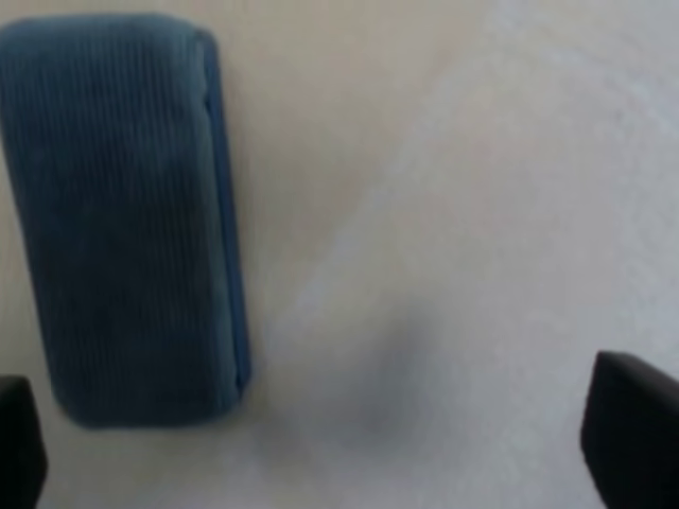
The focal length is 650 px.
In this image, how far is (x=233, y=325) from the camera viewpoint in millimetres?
188

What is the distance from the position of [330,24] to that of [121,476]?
0.531 feet

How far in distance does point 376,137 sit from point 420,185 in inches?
0.73

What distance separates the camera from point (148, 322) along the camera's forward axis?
179mm

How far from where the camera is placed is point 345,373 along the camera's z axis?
20.5 centimetres

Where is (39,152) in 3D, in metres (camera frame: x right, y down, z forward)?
(-0.078, -0.030, 0.168)

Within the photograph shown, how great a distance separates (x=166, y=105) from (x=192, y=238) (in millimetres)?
34

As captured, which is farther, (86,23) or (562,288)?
(562,288)

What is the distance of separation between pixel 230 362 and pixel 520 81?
0.111m

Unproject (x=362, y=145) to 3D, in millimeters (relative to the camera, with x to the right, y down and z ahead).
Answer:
(5, -35, 184)

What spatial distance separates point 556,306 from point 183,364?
0.109m

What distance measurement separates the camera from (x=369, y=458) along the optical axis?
8.38 inches

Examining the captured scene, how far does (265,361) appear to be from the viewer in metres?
0.206

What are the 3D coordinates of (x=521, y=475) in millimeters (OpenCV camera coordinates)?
(56, 66, 210)

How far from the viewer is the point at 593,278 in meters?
0.188

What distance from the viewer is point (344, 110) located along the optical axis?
7.13 inches

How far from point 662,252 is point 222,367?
128 mm

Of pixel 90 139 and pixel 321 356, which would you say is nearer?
pixel 90 139

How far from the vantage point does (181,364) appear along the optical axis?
0.600ft

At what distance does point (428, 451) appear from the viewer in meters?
0.210
